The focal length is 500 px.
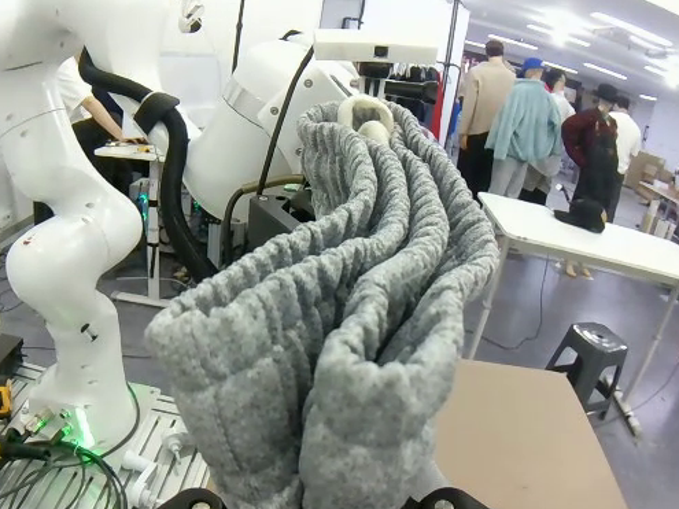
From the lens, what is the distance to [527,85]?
3506mm

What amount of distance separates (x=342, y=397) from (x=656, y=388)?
3173 mm

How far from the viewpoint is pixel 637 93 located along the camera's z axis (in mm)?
6082

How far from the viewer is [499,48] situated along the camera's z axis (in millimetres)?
3846

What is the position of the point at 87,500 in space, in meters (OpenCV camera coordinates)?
(-0.382, 0.365, 0.619)

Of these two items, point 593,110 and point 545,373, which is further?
point 593,110

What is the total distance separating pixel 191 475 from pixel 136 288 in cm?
218.1

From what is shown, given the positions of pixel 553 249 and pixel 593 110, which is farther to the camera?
pixel 593 110

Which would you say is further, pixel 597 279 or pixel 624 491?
pixel 597 279

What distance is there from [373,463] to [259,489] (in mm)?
22

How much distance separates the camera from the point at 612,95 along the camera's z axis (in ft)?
11.573

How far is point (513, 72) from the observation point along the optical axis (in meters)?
3.816

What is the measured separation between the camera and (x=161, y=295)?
266.7 centimetres

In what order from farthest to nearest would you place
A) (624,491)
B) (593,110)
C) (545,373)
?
1. (593,110)
2. (624,491)
3. (545,373)

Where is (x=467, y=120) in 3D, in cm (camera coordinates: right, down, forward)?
(107.5, -114.4, 402.5)

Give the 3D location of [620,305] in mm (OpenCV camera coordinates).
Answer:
(2283, 372, 3586)

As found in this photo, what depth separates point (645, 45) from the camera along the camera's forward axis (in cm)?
503.0

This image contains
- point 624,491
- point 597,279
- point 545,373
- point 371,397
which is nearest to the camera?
point 371,397

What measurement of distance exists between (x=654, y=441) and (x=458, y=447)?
2081 mm

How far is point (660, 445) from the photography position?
6.573ft

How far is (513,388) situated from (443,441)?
0.218 meters

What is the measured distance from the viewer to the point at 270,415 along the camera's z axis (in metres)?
0.074

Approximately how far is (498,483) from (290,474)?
642 mm
